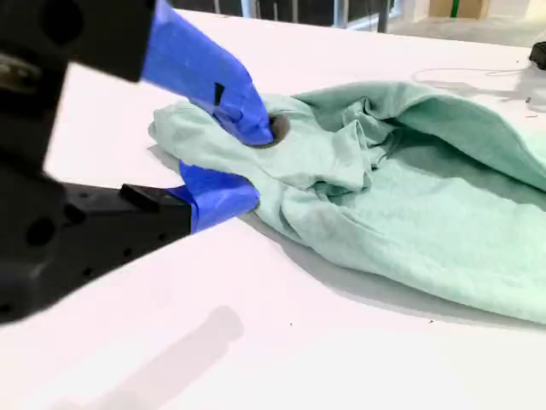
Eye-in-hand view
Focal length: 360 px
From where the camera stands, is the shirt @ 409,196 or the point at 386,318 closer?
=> point at 386,318
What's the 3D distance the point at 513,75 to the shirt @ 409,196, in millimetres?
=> 251
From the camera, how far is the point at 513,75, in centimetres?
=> 34.9
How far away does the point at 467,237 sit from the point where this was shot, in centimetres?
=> 16.2
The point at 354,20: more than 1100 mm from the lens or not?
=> yep
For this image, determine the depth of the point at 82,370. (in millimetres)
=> 123
